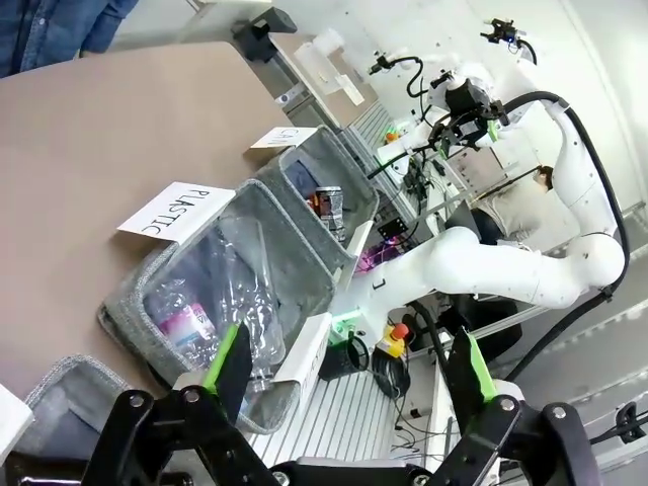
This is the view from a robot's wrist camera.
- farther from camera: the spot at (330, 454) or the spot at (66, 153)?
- The spot at (330, 454).
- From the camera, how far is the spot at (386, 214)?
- The spot at (386, 214) sits about 1.872m away.
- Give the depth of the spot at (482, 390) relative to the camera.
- 0.102m.
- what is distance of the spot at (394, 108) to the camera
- It's 2.905m away.
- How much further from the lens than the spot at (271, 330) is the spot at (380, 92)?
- By about 2.337m.
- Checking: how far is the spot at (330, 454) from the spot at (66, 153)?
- It comes to 0.748m.
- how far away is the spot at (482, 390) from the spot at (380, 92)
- 3.109m
